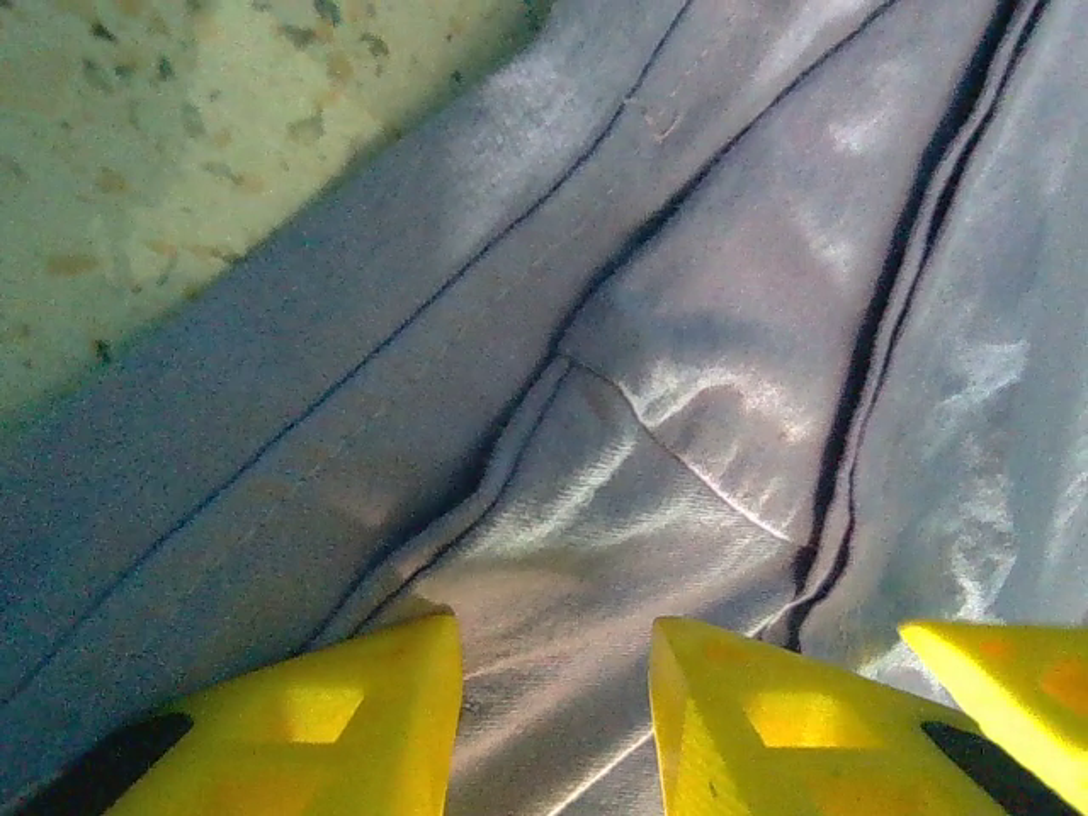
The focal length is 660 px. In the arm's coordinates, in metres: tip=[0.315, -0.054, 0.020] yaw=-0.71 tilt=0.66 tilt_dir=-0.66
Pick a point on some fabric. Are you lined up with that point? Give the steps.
Fabric: at (697, 327)
Where the gripper would land if it went straight down: (532, 630)
Gap right in the image ≈ 0.029 m
Gap up in the image ≈ 0.040 m
Image right, in the arm's axes = (cos(yaw), sin(yaw)) = (cos(-0.71), sin(-0.71)) = (0.758, -0.652)
Image up, in the arm's axes = (-sin(yaw), cos(yaw)) = (0.652, 0.758)
Move = gap right × image right + gap up × image up = 0.029 × (0.758, -0.652) + 0.040 × (0.652, 0.758) = (0.048, 0.011) m
New position = tip + move = (0.315, -0.054) + (0.048, 0.011) = (0.363, -0.043) m
Length of the move = √(0.048² + 0.011²) = 0.049 m
Lined up (within 0.02 m)? 0.049 ≥ 0.02, so no
